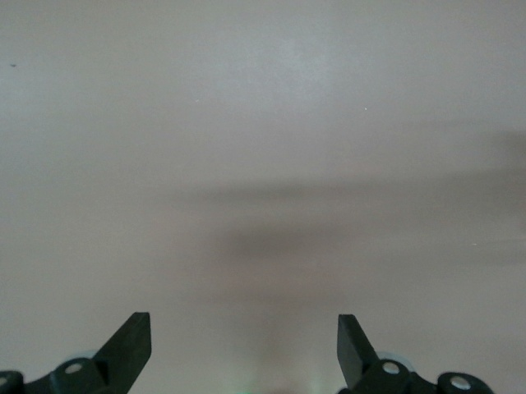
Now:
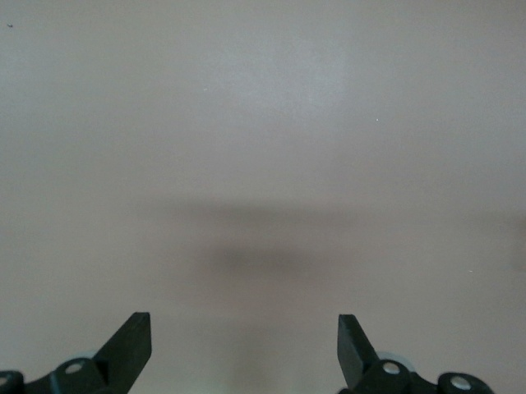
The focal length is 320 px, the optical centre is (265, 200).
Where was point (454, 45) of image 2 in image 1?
[434, 25]
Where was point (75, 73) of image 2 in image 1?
[76, 101]
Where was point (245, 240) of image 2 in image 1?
[253, 237]
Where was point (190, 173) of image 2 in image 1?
[194, 180]
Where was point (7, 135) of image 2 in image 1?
[26, 165]
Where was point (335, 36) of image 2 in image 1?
[315, 32]
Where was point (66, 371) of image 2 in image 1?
on the gripper
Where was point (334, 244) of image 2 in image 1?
[337, 231]
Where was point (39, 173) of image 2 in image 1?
[58, 196]
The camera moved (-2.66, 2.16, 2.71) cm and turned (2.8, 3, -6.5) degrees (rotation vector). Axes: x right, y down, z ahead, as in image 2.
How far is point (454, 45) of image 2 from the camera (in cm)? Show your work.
Same point in image 1: (434, 25)
Lens distortion: small
Corrected for the turn = (434, 25) rotated by (-2.8, -3, 6.5) degrees = (426, 67)
Parallax in x = 426 - 454 = -28 px
Pixels from centre = 426 - 265 = 161 px
Depth = (focal length * move right - pixels from centre * move ahead) / parallax = (320 * (-2.66) - 161 * 2.71) / (-28) = (-851.2 - 436.31) / (-28) = -1287.51 / (-28) = 46.0 cm
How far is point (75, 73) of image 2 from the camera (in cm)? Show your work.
Same point in image 1: (76, 101)
Lens distortion: small
Corrected for the turn = (76, 101) rotated by (-2.8, -3, 6.5) degrees = (68, 93)
Parallax in y = 93 - 73 = 20 px
Pixels from centre = 93 - 200 = -107 px
Depth = (focal length * move down - pixels from centre * move ahead) / parallax = (320 * 2.16 - (-107) * 2.71) / 20 = (691.2 - (-289.97)) / 20 = 981.17 / 20 = 49.1 cm
